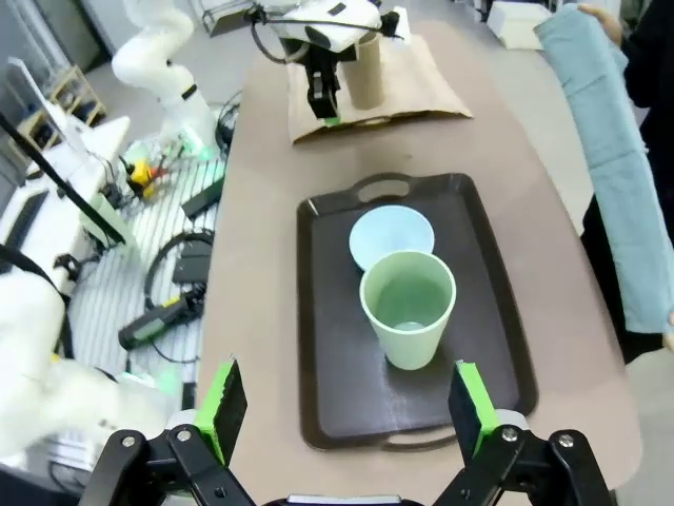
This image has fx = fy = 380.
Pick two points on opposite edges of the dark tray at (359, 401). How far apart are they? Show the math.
Actual size ≈ 28.8 cm
Edges: (298, 329), (508, 282)
Size in the image = √((508 - 298)² + (329 - 282)²) = 215 px
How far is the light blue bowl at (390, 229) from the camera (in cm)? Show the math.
Actual size ≈ 11.2 cm
Edges: (350, 244), (429, 223)
Size in the image = √((429 - 350)² + (244 - 223)²) = 82 px
Depth = focal length × actual size / size in the image = 380 × 11.2 / 82 = 51.9 cm
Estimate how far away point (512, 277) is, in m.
0.503
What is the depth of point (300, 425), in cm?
42.7
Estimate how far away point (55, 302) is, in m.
0.407
